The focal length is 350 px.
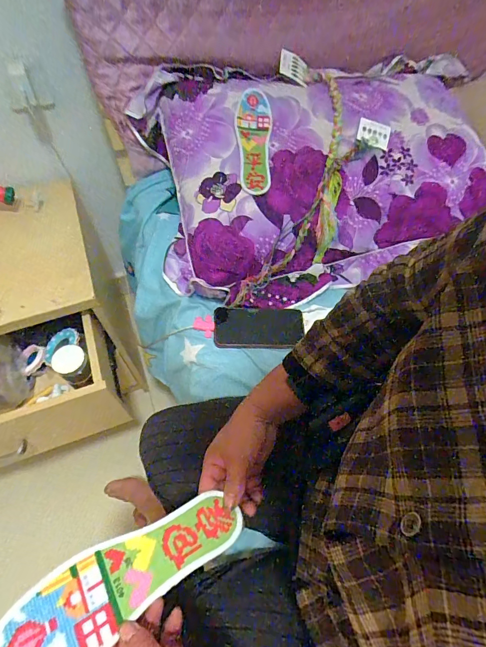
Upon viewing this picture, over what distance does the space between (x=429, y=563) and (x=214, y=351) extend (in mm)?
456

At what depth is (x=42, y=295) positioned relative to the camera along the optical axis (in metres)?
0.671

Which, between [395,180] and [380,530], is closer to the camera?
[380,530]

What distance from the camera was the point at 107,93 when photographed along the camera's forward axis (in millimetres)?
676

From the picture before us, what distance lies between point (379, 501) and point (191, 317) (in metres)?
0.467

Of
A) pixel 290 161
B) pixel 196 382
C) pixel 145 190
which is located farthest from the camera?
pixel 145 190

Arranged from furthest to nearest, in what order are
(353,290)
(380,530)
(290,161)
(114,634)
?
(290,161) → (353,290) → (114,634) → (380,530)

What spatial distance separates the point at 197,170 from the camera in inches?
25.71

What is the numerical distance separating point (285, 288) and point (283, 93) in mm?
383

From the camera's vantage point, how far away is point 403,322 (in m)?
0.326

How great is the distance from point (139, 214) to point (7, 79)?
33.0cm

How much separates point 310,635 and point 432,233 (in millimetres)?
693

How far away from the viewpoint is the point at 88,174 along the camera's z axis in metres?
0.815

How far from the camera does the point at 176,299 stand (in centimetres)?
63.8

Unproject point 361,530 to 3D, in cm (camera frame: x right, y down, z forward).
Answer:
(6.9, 12.0, 20.4)

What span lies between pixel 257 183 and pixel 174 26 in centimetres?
35.4

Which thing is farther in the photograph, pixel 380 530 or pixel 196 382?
pixel 196 382

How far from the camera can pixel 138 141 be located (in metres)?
0.737

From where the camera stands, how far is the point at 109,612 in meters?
0.285

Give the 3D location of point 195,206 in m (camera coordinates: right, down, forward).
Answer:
(-0.086, -0.211, 0.636)

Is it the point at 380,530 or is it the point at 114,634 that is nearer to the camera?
the point at 380,530

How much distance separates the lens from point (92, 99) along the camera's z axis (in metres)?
0.685

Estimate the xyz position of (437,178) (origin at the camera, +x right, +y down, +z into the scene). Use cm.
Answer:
(38.4, -28.7, 69.7)
